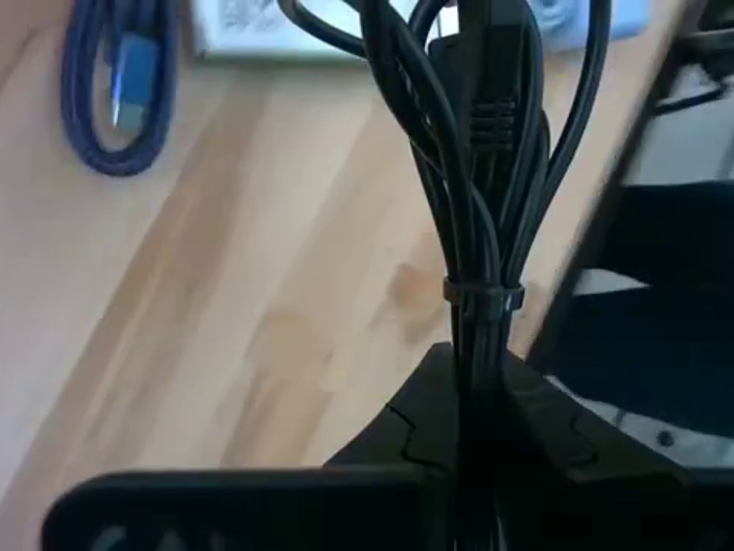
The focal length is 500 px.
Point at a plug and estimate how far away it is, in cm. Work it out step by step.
Pixel: (136, 55)
Edge pixels: (126, 130), (140, 36)
Span in pixels = sqrt((140 - 126)^2 + (130 - 36)^2) = 95 px
Actual span ≈ 2.8 cm
Depth = focal length * actual span / span in pixels = 500 * 2.8 / 95 = 14.7 cm
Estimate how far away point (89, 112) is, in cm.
14.7
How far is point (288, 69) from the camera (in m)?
0.179
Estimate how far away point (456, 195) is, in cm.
8.0
